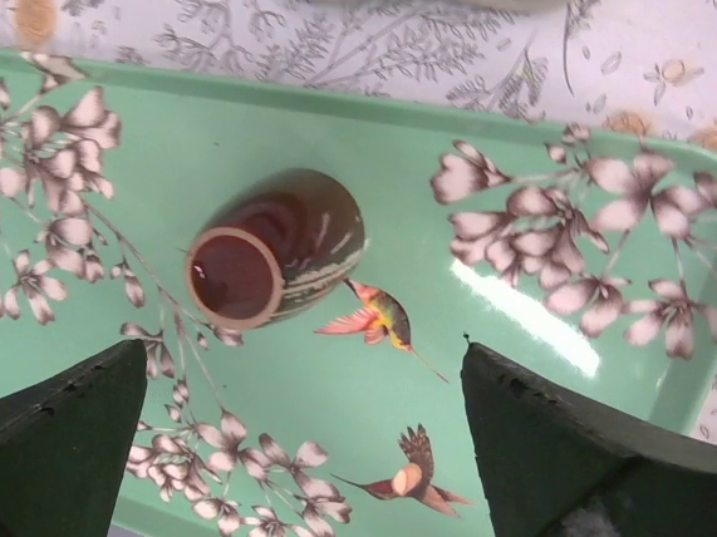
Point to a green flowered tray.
[325, 393]
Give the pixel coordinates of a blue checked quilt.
not in view
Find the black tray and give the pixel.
not in the image
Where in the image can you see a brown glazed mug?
[274, 249]
